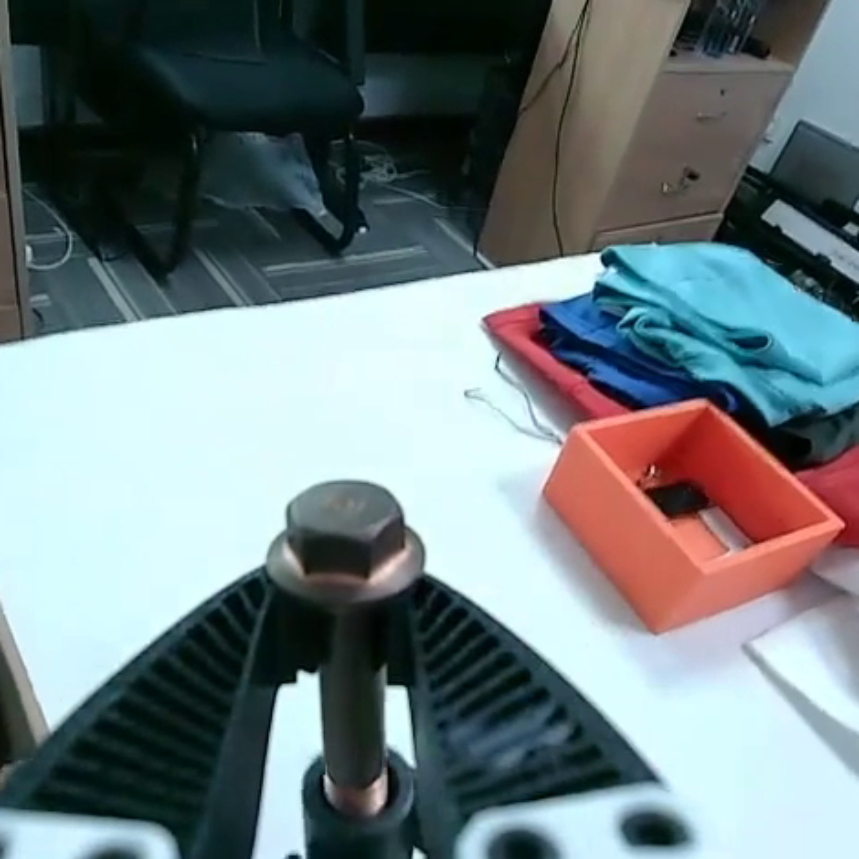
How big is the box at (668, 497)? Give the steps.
Real size ≈ 12.2 cm
Opposite edges: (593, 422), (764, 593)
Size in pixels = sqrt((764 - 593)^2 + (593 - 422)^2) = 242 px
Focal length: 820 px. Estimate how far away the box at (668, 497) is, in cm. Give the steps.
Distance from the camera = focal length * real size / size in pixels = 820 * 12.2 / 242 = 41.3 cm
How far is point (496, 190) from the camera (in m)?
2.294
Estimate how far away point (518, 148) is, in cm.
219.3
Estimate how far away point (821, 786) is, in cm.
35.5
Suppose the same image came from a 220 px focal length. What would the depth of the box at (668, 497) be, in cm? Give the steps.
Distance from the camera = focal length * real size / size in pixels = 220 * 12.2 / 242 = 11.1 cm
